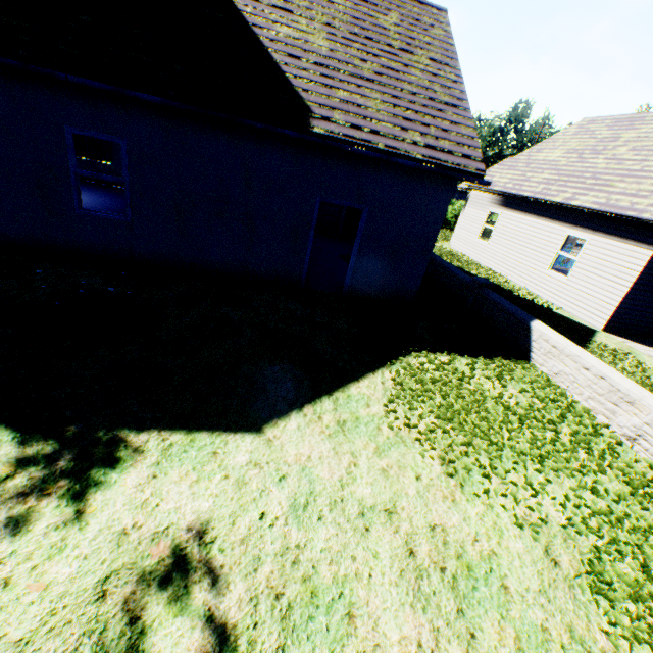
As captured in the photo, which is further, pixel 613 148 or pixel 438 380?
pixel 613 148

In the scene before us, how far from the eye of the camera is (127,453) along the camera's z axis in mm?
3318

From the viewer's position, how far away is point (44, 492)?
9.23 feet

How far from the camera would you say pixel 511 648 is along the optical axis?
8.37 ft

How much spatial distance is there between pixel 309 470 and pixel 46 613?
7.30 ft

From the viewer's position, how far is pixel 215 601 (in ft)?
7.94

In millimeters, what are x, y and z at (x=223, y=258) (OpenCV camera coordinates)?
(-2427, -1606, 7727)

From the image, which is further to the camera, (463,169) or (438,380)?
(463,169)

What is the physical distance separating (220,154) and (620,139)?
17.1 metres

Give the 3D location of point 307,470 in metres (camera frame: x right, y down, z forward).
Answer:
(-0.21, 1.59, 3.59)

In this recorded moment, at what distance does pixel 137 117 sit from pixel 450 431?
7823 millimetres

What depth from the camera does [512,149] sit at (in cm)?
4378

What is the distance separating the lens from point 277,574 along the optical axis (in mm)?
2654

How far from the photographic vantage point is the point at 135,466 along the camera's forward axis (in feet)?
10.5

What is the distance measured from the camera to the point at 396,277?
28.4 feet

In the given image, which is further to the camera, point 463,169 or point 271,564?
point 463,169

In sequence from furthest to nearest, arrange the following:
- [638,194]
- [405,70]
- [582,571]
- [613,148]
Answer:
[613,148] → [638,194] → [405,70] → [582,571]

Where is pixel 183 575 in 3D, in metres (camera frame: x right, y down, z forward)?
(-1.10, 1.92, 2.52)

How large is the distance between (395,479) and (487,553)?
107 cm

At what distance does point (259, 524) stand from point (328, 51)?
9565 mm

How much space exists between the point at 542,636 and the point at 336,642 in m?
1.74

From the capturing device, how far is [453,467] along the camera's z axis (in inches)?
159

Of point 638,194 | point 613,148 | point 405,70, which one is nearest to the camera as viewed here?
point 405,70
